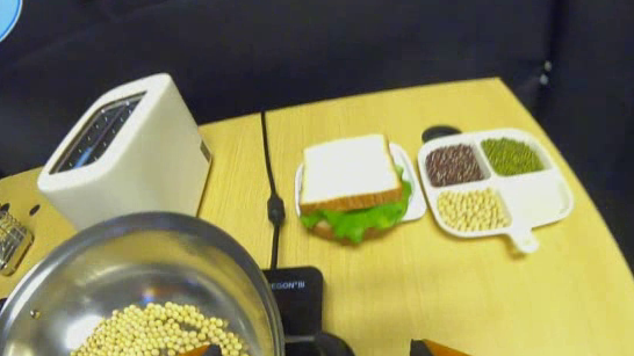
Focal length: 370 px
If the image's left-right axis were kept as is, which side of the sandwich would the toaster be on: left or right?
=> Left.
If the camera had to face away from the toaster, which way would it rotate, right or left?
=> Right.
